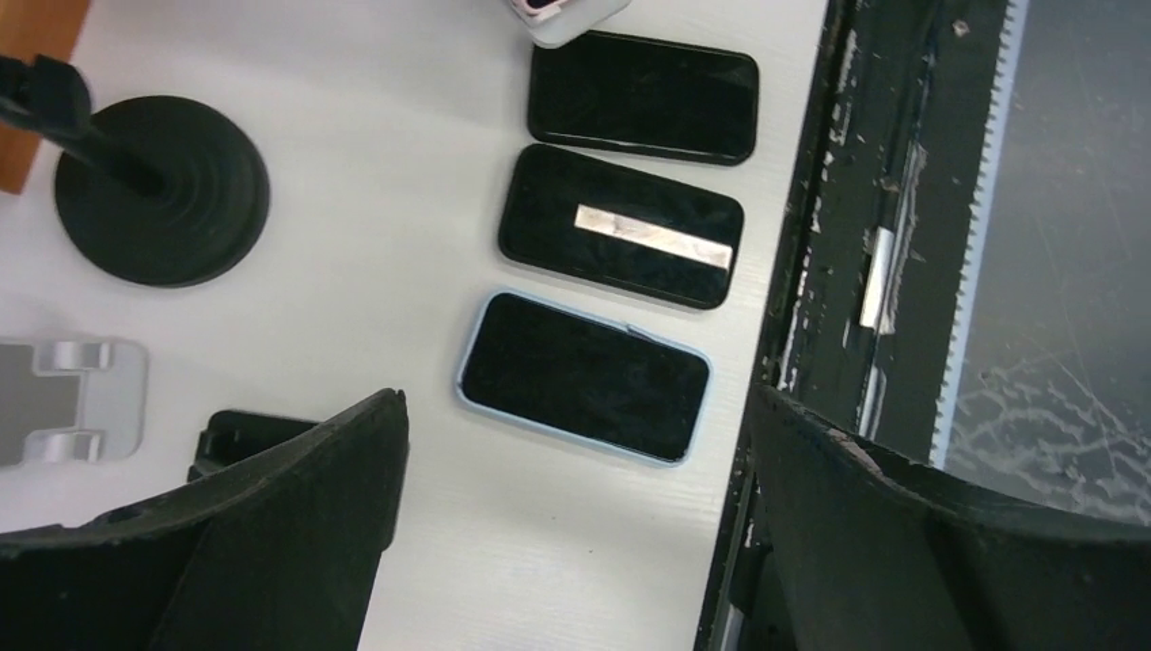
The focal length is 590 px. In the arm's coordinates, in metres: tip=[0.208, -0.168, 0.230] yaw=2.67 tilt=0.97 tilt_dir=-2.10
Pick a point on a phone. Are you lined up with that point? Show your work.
Phone: pixel (565, 373)
Going straight down, the gripper lands at: (553, 387)
Offset right in the image ≈ 0.007 m
Offset up in the image ≈ 0.008 m
Image right, in the arm's axes = (cos(yaw), sin(yaw)) = (cos(2.67), sin(2.67)) = (-0.891, 0.454)
Image up, in the arm's axes = (-sin(yaw), cos(yaw)) = (-0.454, -0.891)
Move = offset right × image right + offset up × image up = 0.007 × (-0.891, 0.454) + 0.008 × (-0.454, -0.891) = (-0.010, -0.004) m
New position = tip + move = (0.208, -0.168) + (-0.010, -0.004) = (0.198, -0.172) m
Distance to move = √((-0.010)² + (-0.004)²) = 0.011 m
Lined up (within 0.02 m)? 0.011 < 0.02, so yes
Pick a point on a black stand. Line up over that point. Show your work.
Black stand: pixel (162, 175)
Going straight down, the gripper lands at: (553, 387)
Offset right in the image ≈ -0.221 m
Offset up in the image ≈ 0.120 m
Image right, in the arm's axes = (cos(yaw), sin(yaw)) = (cos(2.67), sin(2.67)) = (-0.891, 0.454)
Image up, in the arm's axes = (-sin(yaw), cos(yaw)) = (-0.454, -0.891)
Move = offset right × image right + offset up × image up = -0.221 × (-0.891, 0.454) + 0.120 × (-0.454, -0.891) = (0.142, -0.207) m
New position = tip + move = (0.208, -0.168) + (0.142, -0.207) = (0.350, -0.375) m
Distance to move = √(0.142² + (-0.207)²) = 0.251 m
Lined up before the move (within 0.02 m)? 0.251 ≥ 0.02, so no
